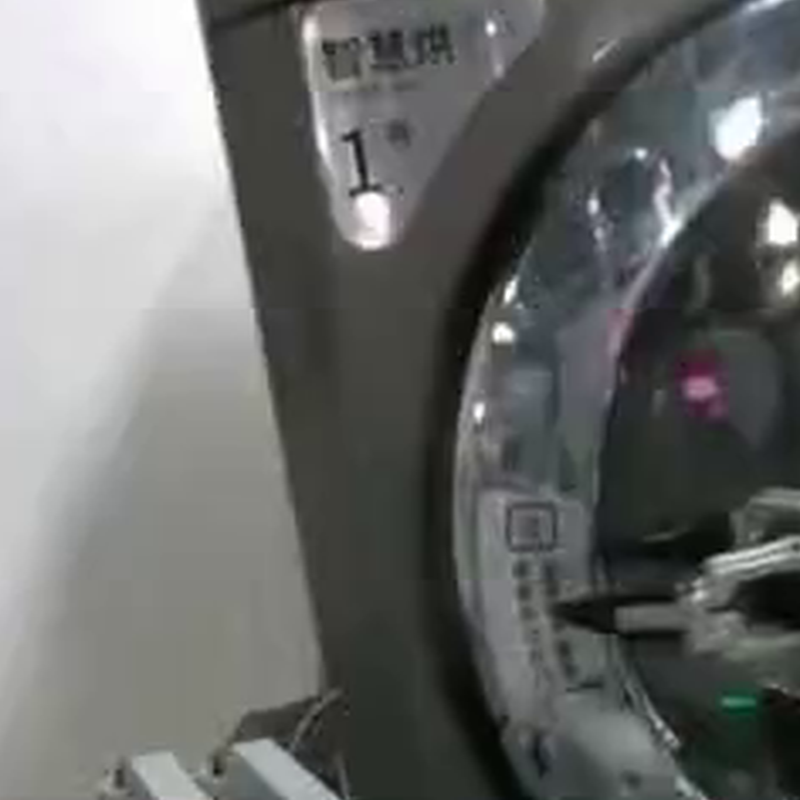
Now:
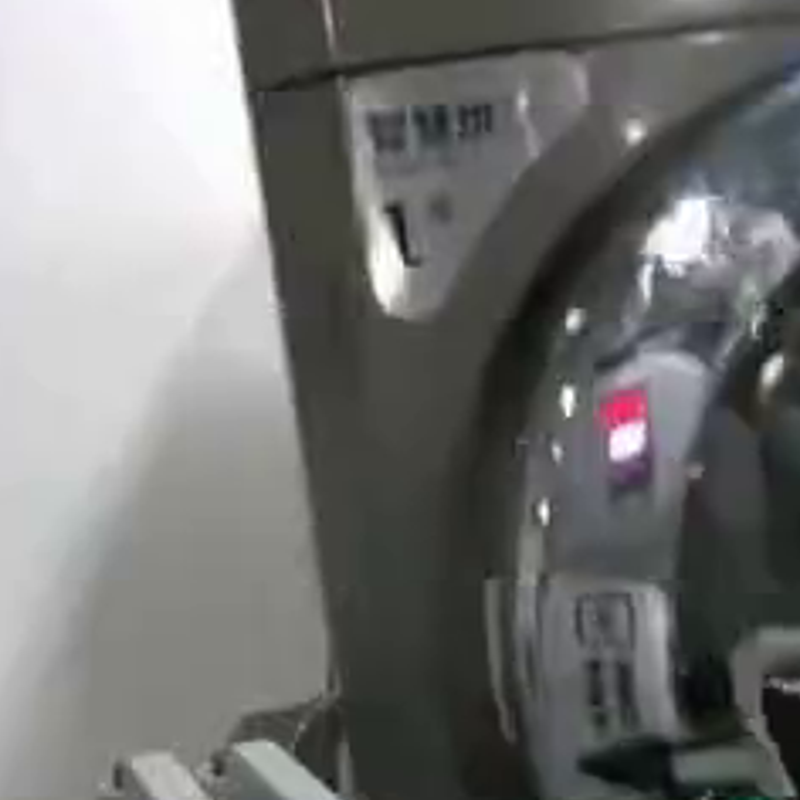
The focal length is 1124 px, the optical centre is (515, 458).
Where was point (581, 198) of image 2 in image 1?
[542, 120]
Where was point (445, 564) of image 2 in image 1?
[415, 494]
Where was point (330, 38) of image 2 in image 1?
out of view
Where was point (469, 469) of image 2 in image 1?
[436, 399]
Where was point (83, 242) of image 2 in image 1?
[56, 190]
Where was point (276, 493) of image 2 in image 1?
[260, 438]
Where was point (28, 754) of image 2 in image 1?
[23, 702]
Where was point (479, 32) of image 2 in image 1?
out of view
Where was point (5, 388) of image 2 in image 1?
out of view
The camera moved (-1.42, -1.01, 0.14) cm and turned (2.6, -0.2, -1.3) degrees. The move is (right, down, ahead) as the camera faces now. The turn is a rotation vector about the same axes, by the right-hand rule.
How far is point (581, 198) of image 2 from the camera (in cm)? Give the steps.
In image 1: (542, 120)
Lens distortion: small
Without the rotation = (542, 120) rotated by (-2.6, 0.2, 1.3) degrees = (553, 176)
Shift in x = 553 − 581 = -28 px
Pixels from centre = 553 − 515 = 38 px
Depth = (focal length × move right − pixels from centre × move ahead) / shift = (1124 × (-1.42) − 38 × 0.14) / (-28) = (-1596.08 − 5.32) / (-28) = -1601.4 / (-28) = 57.2 cm
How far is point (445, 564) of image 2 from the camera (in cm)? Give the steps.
In image 1: (415, 494)
Lens distortion: small
Without the rotation = (415, 494) rotated by (-2.6, 0.2, 1.3) degrees = (417, 543)
Shift in x = 417 − 445 = -28 px
Pixels from centre = 417 − 515 = -98 px
Depth = (focal length × move right − pixels from centre × move ahead) / shift = (1124 × (-1.42) − (-98) × 0.14) / (-28) = (-1596.08 − (-13.72)) / (-28) = -1582.36 / (-28) = 56.5 cm
